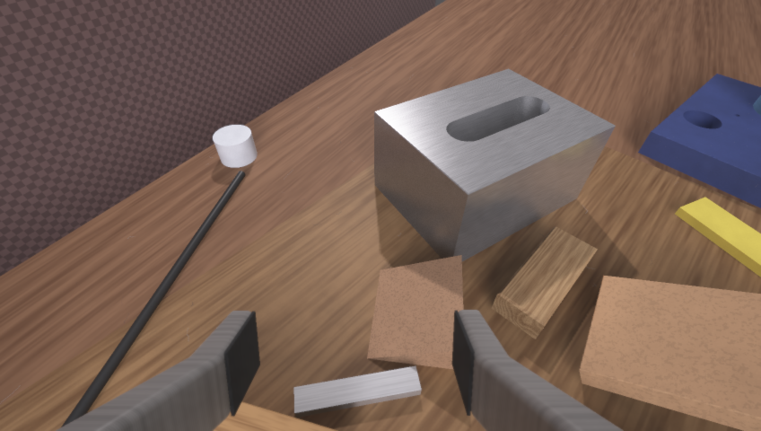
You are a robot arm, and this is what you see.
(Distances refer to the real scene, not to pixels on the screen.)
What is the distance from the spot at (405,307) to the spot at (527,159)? ~12 cm
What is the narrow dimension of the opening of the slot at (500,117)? ~3 cm
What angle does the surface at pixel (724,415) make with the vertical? ~0°
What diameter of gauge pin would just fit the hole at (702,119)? ~3 cm
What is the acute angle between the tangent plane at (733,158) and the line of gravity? ~90°
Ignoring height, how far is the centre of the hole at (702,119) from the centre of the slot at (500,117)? ~23 cm
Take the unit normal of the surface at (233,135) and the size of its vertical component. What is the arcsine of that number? ~90°
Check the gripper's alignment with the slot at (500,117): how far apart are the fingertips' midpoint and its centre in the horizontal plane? ~20 cm
